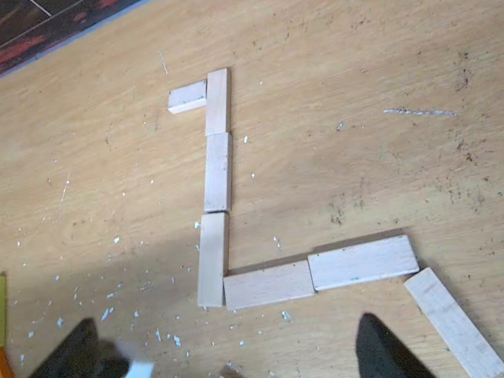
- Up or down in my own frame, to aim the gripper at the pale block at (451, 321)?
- down
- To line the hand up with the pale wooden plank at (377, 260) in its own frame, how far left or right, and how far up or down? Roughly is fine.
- right 14 cm / down 13 cm
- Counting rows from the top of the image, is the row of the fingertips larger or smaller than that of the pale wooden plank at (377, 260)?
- larger
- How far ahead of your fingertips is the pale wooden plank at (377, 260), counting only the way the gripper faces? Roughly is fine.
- 16 cm
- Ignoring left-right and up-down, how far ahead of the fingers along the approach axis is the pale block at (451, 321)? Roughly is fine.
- 12 cm
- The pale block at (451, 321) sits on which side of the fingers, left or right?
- right
